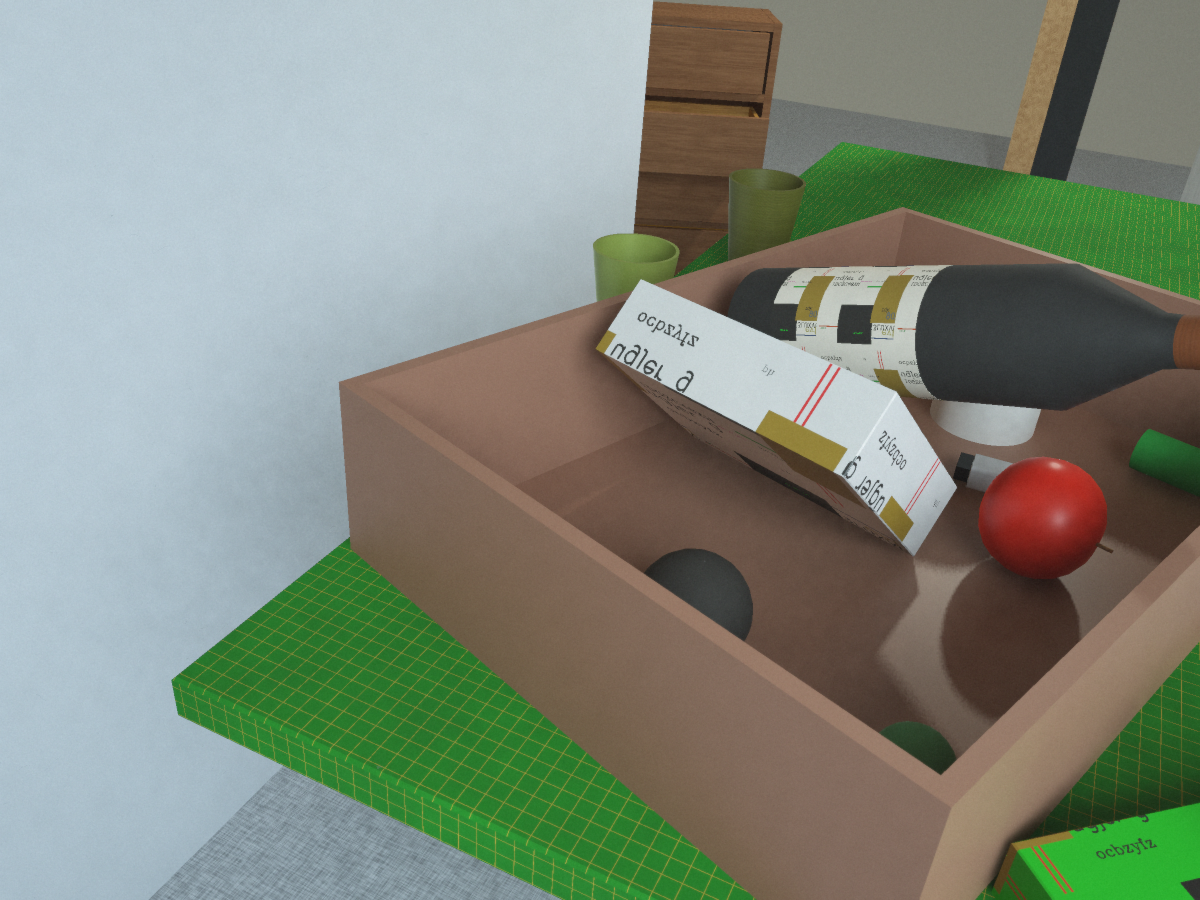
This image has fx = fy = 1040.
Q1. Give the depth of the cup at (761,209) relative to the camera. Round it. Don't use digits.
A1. Forty-two inches.

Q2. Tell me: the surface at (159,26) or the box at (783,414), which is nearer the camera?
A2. The box at (783,414).

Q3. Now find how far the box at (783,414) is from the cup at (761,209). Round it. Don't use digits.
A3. Twenty inches.

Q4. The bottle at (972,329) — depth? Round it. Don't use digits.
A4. Twenty-four inches.

